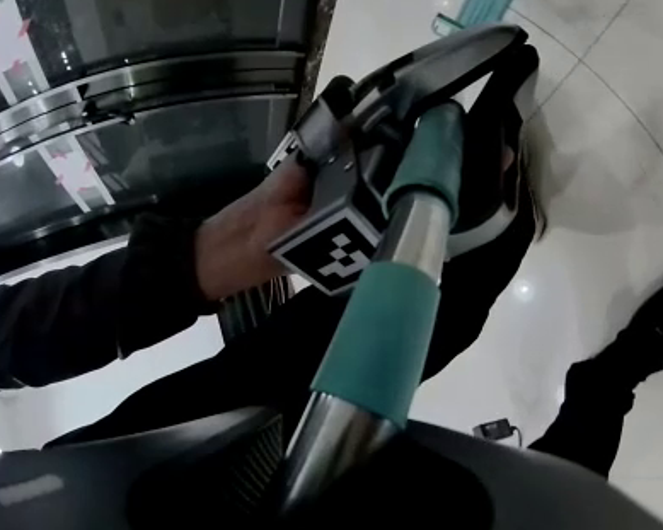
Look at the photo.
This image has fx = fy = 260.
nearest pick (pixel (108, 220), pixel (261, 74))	pixel (261, 74)
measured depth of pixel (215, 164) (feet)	5.1
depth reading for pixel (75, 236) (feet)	4.3
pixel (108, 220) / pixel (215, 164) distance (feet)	2.9
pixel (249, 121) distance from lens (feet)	4.6
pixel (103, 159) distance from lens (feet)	3.6
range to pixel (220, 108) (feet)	4.0
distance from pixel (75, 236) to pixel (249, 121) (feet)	4.8
